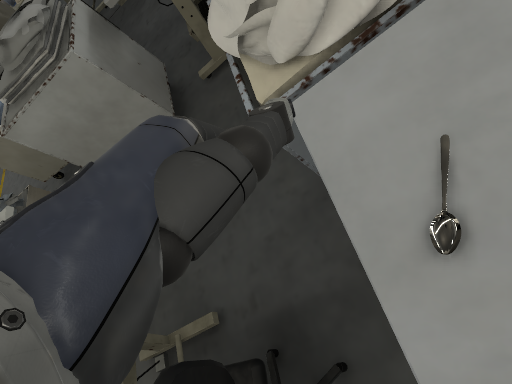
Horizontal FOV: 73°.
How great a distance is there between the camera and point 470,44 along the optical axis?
0.558m

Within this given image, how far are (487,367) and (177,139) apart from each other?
19.29 inches

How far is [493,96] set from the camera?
51.3 cm

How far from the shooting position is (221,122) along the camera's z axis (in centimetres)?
210.3

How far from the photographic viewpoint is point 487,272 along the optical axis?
450mm

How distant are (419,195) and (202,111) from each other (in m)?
1.907

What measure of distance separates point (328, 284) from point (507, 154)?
990 mm

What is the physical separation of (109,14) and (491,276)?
4.581 meters

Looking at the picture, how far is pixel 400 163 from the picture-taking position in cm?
56.5

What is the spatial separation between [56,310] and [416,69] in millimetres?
667

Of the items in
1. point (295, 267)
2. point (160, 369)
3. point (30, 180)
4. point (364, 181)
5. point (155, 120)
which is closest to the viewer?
point (155, 120)

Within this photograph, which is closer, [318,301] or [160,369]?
[318,301]

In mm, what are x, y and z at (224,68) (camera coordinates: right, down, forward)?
(-208, -815, 2263)

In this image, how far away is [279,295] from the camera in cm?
148.8

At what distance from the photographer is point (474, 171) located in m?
0.496

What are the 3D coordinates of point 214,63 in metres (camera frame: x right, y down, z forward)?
(-0.271, -0.839, 2.240)

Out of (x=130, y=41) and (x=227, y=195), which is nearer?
(x=227, y=195)

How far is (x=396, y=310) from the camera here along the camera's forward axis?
50.0 cm

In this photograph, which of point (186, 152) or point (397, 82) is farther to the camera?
point (397, 82)

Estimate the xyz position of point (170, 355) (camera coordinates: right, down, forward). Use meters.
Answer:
(-0.437, 0.836, 1.754)

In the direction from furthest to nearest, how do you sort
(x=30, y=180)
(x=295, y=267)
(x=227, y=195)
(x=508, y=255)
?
(x=30, y=180) > (x=295, y=267) > (x=508, y=255) > (x=227, y=195)

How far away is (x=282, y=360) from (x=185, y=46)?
231.3cm

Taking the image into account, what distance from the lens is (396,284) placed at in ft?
1.676
